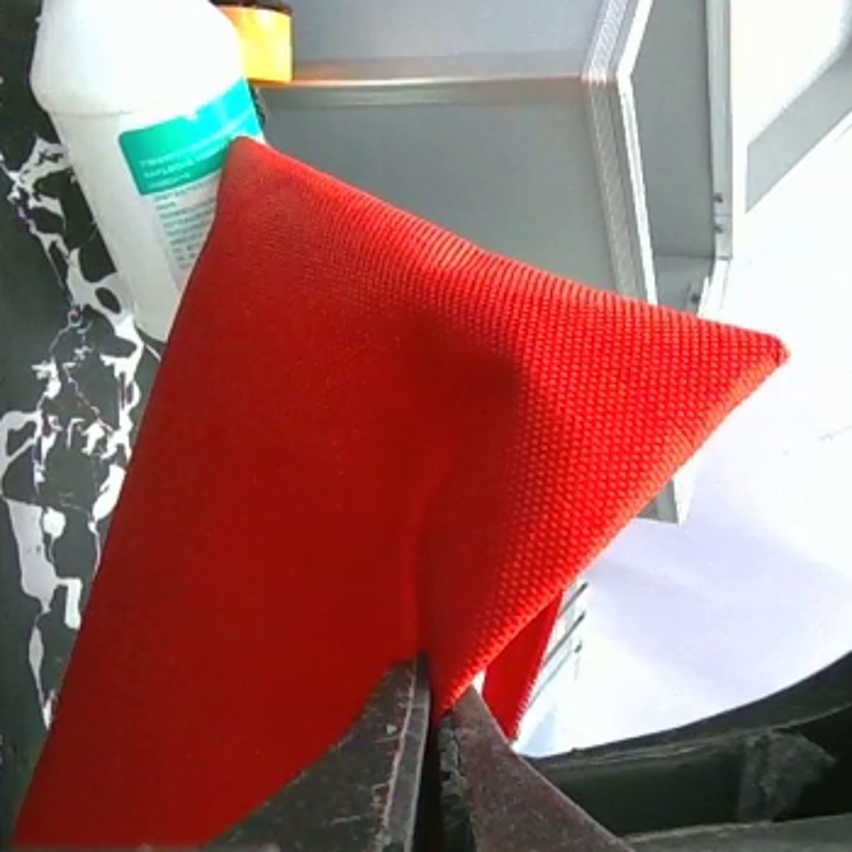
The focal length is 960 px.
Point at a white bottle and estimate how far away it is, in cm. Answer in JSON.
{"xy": [137, 62], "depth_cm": 19.0}
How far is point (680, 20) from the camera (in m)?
0.375
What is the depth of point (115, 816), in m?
0.184
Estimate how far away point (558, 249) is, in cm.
28.8
